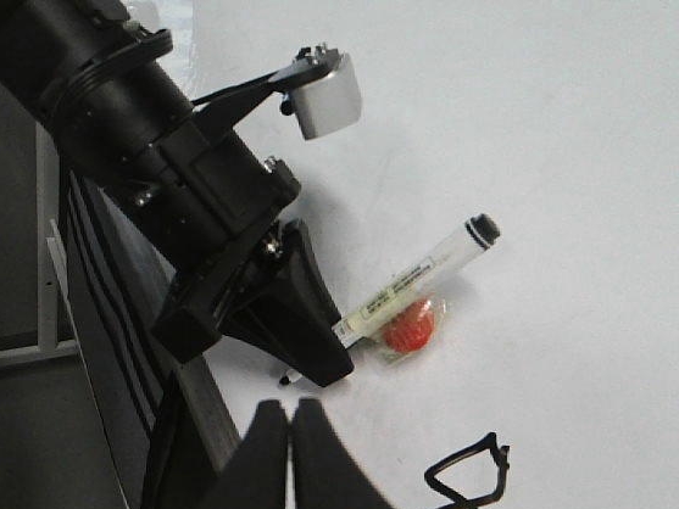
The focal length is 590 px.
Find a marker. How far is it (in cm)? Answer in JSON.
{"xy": [474, 238], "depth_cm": 26.6}
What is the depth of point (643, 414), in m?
0.24
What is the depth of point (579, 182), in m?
0.29
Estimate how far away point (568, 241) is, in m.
0.28
